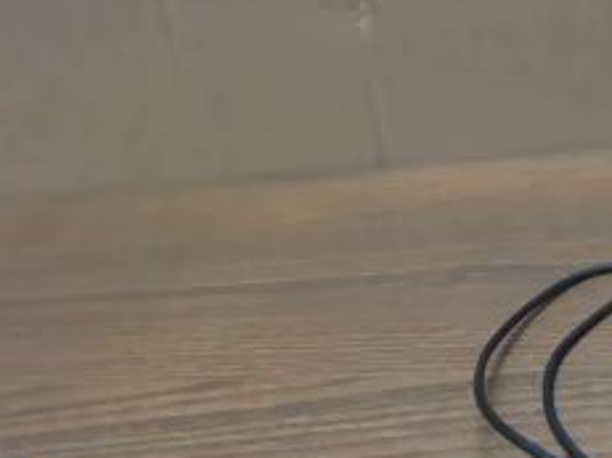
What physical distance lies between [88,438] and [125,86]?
0.332 meters

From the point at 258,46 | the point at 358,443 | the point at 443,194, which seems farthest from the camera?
the point at 258,46

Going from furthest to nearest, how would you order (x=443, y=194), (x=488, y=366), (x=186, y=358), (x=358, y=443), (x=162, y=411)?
1. (x=443, y=194)
2. (x=186, y=358)
3. (x=162, y=411)
4. (x=488, y=366)
5. (x=358, y=443)

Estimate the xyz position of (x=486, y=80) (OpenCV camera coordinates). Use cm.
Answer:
(13.0, -10.7, 60.2)

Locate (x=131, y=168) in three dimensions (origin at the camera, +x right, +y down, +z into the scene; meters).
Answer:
(-0.137, -0.050, 0.725)

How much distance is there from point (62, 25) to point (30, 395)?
0.317 meters

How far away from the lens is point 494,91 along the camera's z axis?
604 millimetres

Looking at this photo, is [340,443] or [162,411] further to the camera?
[162,411]

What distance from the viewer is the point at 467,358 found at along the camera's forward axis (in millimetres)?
423

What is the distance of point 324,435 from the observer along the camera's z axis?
397 millimetres

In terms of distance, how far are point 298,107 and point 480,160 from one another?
0.144 metres

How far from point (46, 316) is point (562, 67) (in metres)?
0.378

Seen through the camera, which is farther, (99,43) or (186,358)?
(99,43)

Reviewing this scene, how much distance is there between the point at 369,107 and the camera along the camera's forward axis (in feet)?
2.097

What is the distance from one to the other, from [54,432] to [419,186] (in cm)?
29.0

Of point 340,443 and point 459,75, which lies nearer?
point 340,443

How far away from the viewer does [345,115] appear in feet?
2.123

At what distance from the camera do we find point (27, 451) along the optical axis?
445 millimetres

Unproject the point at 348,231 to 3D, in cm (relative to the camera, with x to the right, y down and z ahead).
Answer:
(3.1, 0.1, 57.7)

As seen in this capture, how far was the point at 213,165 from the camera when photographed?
0.702 metres

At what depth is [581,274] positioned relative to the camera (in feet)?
1.504

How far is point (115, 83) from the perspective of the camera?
695 mm

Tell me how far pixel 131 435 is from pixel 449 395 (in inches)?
6.10
